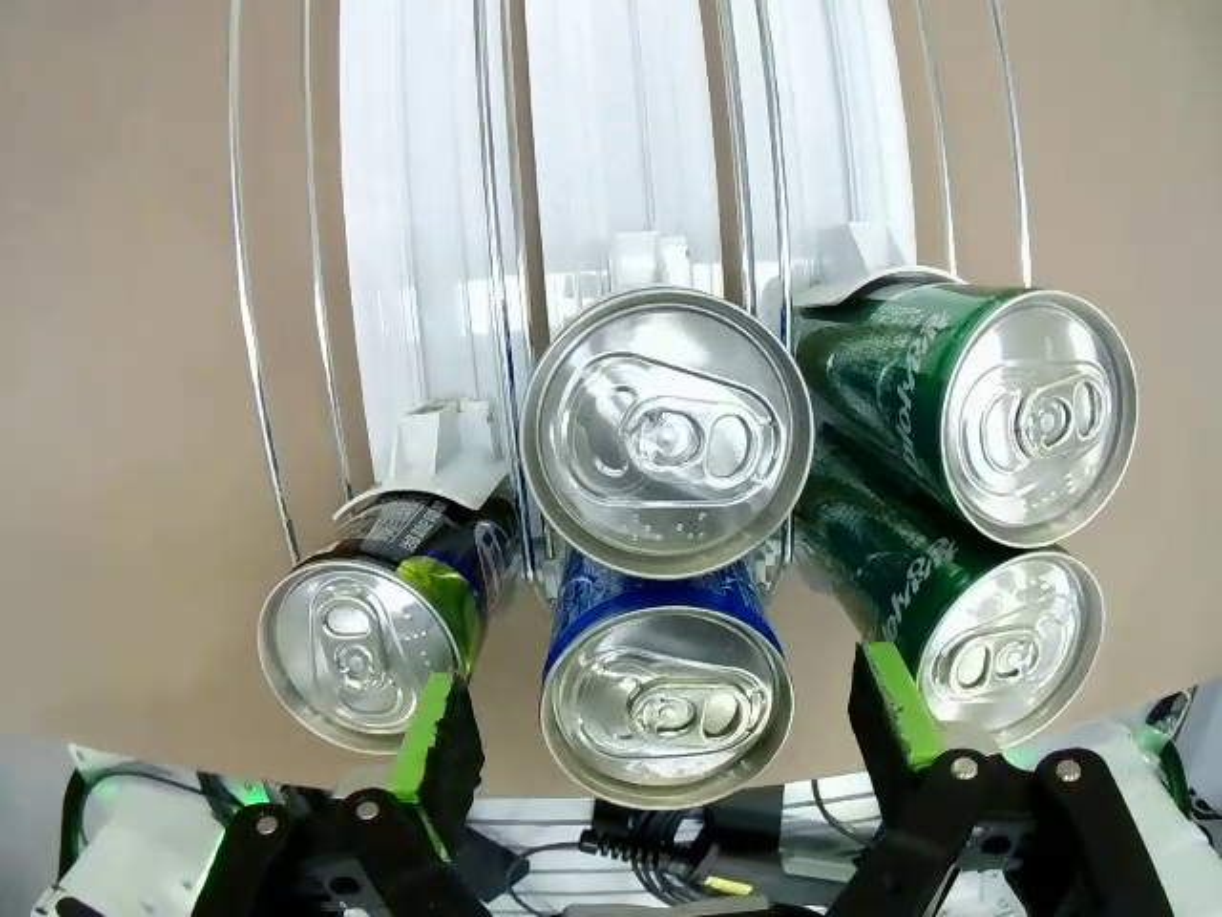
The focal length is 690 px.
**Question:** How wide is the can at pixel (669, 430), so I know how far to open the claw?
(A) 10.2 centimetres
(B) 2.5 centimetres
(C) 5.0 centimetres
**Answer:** (C) 5.0 centimetres

